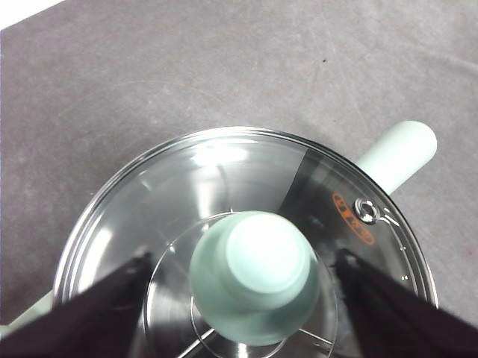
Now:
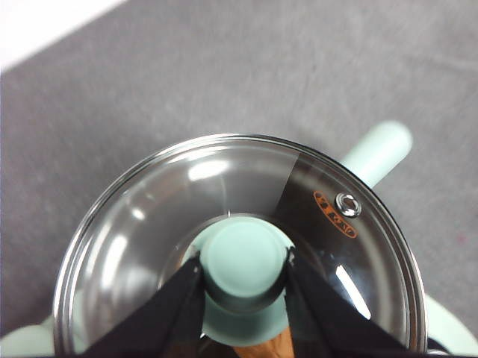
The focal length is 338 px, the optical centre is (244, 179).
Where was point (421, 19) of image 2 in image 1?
[438, 17]
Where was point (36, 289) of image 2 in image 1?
[9, 279]
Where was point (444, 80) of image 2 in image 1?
[459, 84]
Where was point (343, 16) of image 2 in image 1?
[358, 8]
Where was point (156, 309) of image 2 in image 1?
on the gripper
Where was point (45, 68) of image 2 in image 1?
[34, 39]
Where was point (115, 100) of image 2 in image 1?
[108, 78]
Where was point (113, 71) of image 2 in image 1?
[108, 47]
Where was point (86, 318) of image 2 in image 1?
hidden
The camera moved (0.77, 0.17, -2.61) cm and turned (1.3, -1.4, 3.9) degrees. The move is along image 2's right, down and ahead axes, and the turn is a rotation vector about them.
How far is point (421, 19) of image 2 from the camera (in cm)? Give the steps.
In image 1: (438, 17)
Lens distortion: small
Without the rotation = (438, 17) rotated by (-1.3, 1.4, -3.9) degrees = (436, 11)
Disparity in x = 436 - 421 = 15 px
Pixels from centre = 436 - 244 = 192 px
Depth = (focal length * move right - pixels from centre * move ahead) / disparity = (338 * 0.77 - 192 * (-2.61)) / 15 = (260.26 - (-501.12)) / 15 = 761.38 / 15 = 50.8 cm
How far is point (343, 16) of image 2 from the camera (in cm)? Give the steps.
In image 1: (358, 8)
Lens distortion: small
Without the rotation = (358, 8) rotated by (-1.3, 1.4, -3.9) degrees = (354, 9)
Disparity in x = 354 - 343 = 11 px
Pixels from centre = 354 - 244 = 110 px
Depth = (focal length * move right - pixels from centre * move ahead) / disparity = (338 * 0.77 - 110 * (-2.61)) / 11 = (260.26 - (-287.1)) / 11 = 547.36 / 11 = 49.8 cm
